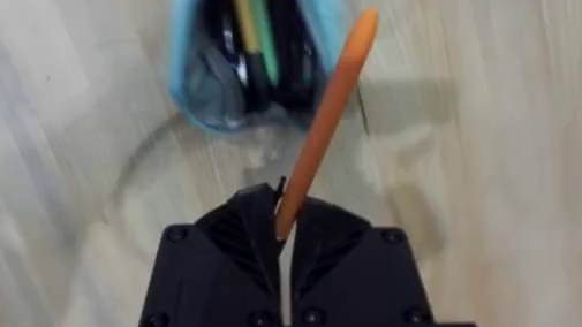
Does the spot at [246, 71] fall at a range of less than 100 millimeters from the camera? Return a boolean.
False
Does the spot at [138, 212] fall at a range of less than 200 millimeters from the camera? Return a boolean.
False
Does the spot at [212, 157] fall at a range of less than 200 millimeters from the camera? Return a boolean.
False
